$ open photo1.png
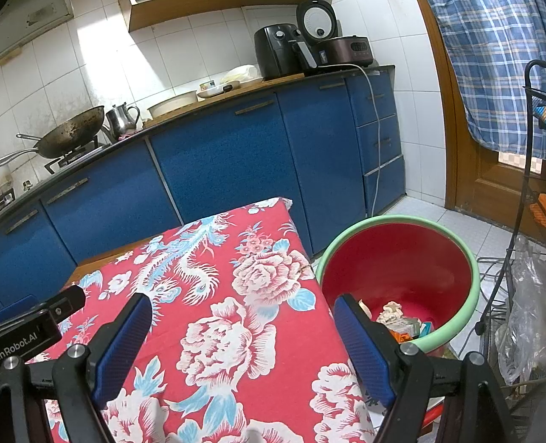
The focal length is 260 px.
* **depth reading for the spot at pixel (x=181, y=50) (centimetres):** 104.1
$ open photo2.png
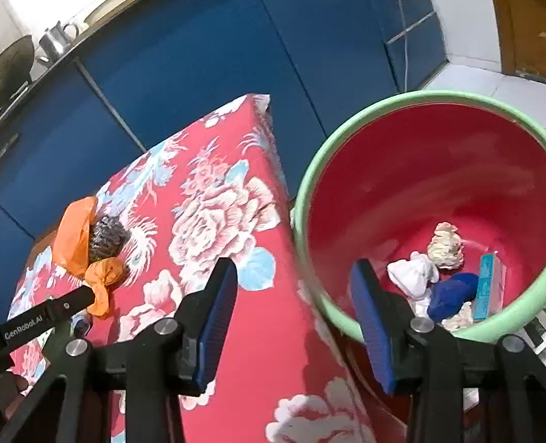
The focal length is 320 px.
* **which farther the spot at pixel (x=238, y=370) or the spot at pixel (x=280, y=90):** spot at pixel (x=280, y=90)
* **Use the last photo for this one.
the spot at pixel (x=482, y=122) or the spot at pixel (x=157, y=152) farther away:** spot at pixel (x=157, y=152)
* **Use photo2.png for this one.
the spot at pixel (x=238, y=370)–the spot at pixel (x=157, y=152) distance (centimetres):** 38.5
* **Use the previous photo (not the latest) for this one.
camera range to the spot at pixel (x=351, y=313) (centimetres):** 9.5
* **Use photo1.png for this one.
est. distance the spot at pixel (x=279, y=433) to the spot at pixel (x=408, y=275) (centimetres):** 39.2
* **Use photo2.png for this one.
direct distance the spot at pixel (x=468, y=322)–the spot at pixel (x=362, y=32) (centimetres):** 92.8
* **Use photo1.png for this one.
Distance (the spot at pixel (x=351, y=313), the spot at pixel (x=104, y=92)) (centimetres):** 131.6
